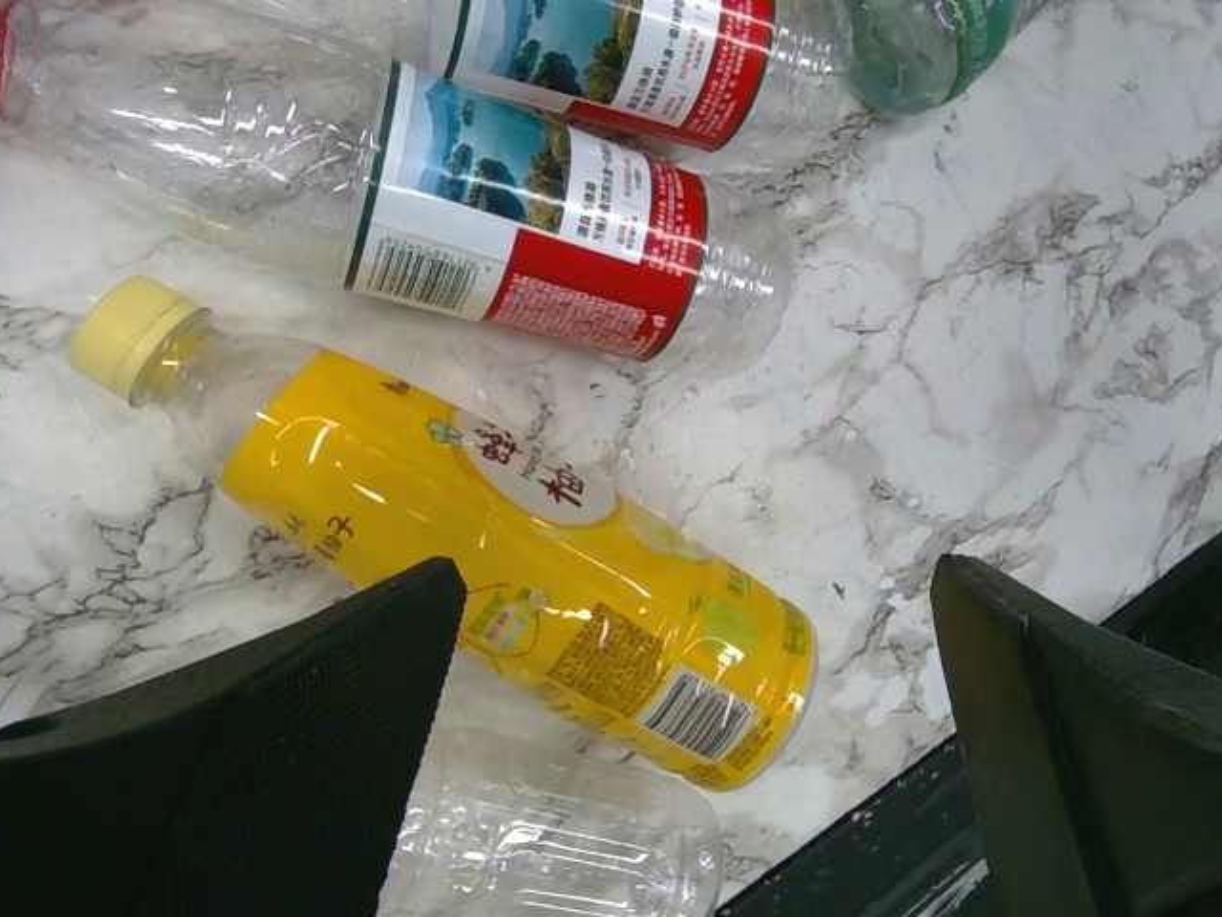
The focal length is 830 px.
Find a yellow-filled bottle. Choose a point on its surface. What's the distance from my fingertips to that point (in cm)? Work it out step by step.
Where the fingertips would meet: pixel (694, 572), depth ≈ 14.9 cm
Yellow-filled bottle: pixel (617, 619), depth ≈ 23.0 cm
Ahead = object depth - fingertip depth = 23.0 - 14.9 = 8.1 cm
Right of the fingertips ≈ -2.6 cm
Down from the fingertips ≈ 2.3 cm
Distance = sqrt(ahead^2 + right^2 + down^2) = sqrt(8.1^2 + (-2.6)^2 + 2.3^2) = 8.8 cm
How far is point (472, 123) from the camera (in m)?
0.214
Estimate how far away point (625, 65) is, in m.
0.239
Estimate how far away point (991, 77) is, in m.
0.385
